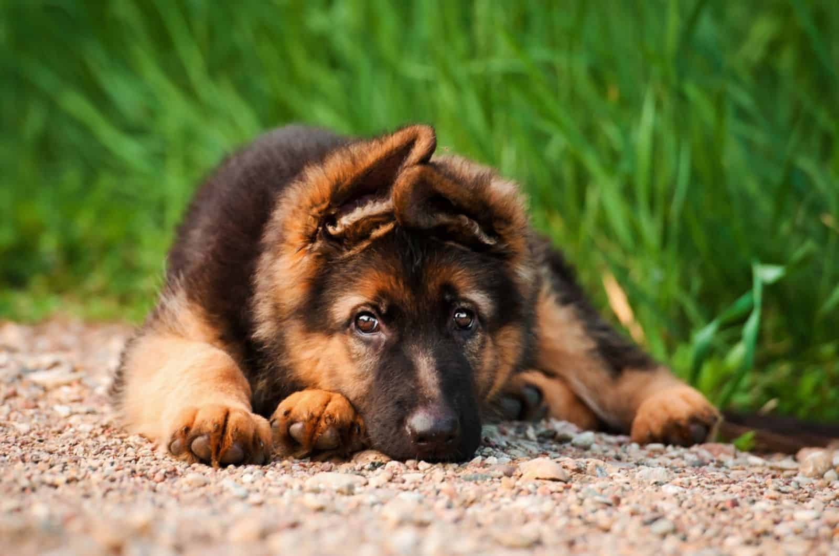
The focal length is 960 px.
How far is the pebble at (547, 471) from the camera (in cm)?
309.2
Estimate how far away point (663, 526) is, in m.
2.588
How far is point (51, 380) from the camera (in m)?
4.617
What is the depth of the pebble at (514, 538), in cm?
238.3
